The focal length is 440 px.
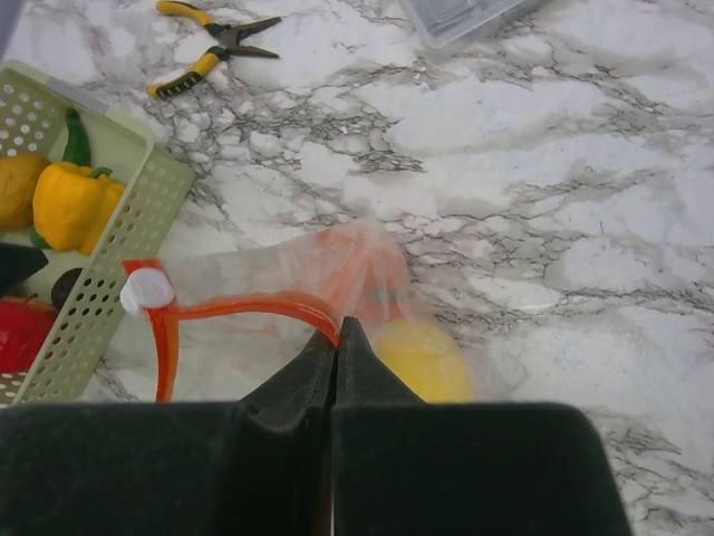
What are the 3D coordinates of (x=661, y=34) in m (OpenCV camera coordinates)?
(0.263, -0.206, 0.378)

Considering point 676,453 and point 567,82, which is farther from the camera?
point 567,82

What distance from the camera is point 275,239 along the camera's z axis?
0.431m

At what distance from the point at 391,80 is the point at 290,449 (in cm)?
43.3

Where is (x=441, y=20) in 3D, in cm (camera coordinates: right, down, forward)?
(7.1, -21.9, 38.2)

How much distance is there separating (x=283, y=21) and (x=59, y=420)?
51.1 centimetres

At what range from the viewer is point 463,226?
15.49 inches

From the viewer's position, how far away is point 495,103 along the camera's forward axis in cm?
40.1

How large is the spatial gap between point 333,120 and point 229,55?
143 millimetres

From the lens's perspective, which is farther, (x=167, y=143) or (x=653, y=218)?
(x=167, y=143)

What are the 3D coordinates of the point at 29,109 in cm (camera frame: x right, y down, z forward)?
(-35.2, -17.1, 46.1)

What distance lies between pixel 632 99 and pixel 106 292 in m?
0.506

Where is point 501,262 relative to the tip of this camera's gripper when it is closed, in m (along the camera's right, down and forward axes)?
(0.130, -0.026, 0.233)

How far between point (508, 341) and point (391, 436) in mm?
366

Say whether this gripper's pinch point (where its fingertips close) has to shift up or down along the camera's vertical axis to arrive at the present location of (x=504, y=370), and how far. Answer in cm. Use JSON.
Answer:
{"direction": "down", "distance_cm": 6.5}

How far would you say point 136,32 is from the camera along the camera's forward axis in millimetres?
501

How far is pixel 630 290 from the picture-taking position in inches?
14.08

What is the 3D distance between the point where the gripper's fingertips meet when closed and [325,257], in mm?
271

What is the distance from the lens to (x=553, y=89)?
1.284ft

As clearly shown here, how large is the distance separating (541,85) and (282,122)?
24.9 cm

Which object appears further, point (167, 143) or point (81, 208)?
point (167, 143)

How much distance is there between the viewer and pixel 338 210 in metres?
0.420

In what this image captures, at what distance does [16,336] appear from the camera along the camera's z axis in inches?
15.95

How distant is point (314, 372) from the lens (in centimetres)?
9.5

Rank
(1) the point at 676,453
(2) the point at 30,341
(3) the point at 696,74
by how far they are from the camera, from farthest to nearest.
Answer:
(2) the point at 30,341 → (3) the point at 696,74 → (1) the point at 676,453

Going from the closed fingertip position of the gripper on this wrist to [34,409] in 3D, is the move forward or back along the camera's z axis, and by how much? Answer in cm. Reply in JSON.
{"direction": "back", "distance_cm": 11.5}

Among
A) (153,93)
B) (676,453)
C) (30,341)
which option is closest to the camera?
(676,453)
